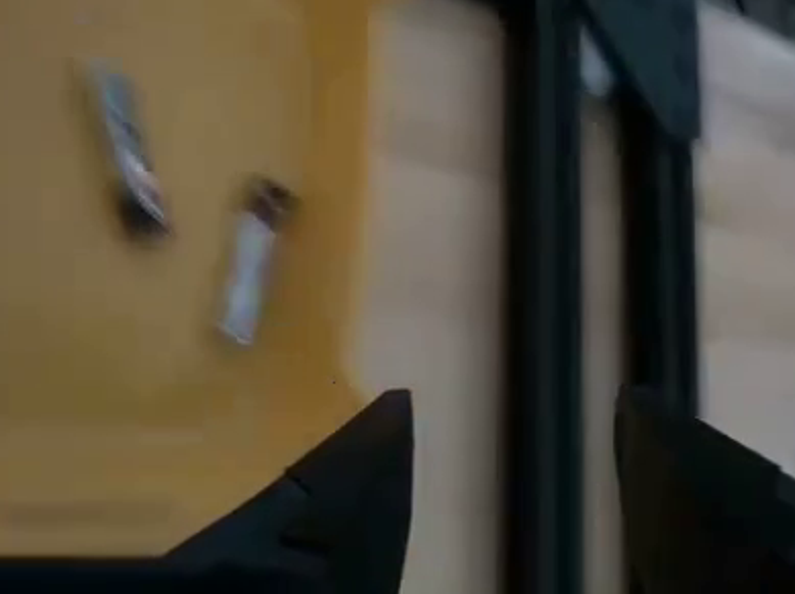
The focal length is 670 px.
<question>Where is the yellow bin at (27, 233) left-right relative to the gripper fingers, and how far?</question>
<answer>left: 10.8 cm</answer>
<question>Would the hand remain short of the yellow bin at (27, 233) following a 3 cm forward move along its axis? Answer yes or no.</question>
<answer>yes</answer>
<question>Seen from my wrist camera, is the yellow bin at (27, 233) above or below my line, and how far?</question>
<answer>up: 1.5 cm</answer>
